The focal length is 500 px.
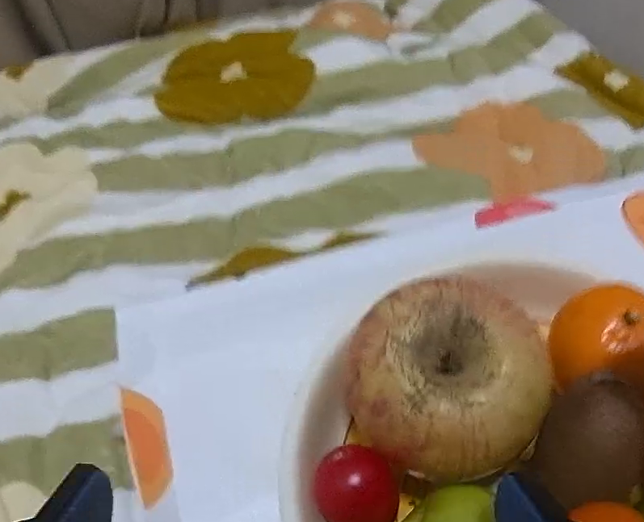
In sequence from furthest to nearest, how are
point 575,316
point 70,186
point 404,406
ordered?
1. point 70,186
2. point 575,316
3. point 404,406

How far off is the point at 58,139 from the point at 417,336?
2.406 feet

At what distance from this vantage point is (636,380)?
0.513ft

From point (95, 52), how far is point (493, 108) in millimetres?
736

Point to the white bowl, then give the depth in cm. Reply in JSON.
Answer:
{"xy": [309, 405], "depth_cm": 17.1}

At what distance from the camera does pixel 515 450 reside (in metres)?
0.141

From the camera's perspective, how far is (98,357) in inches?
17.93

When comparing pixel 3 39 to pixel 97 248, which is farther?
pixel 3 39

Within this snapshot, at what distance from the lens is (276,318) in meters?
0.246

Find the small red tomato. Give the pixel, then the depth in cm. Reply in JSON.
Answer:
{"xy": [355, 503], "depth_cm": 14.6}

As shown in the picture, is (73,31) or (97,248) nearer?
(97,248)

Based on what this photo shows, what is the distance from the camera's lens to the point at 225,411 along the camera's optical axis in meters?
0.205

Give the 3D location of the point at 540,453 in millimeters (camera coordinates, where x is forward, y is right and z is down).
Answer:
(140, 71, 60)

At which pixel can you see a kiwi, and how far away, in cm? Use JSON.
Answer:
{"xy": [592, 437], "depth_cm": 12.7}

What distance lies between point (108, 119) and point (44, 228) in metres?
0.241

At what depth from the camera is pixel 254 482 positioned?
182mm

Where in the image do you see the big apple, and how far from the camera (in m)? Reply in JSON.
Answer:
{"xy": [450, 377], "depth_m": 0.144}

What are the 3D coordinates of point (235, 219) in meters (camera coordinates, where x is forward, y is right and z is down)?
(0.590, -0.103, -0.052)

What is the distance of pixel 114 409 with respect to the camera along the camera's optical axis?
417 millimetres

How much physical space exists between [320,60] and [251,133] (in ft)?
0.561

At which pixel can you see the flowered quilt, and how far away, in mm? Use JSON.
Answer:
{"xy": [148, 179], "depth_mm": 614}

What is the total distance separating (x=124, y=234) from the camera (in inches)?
22.24
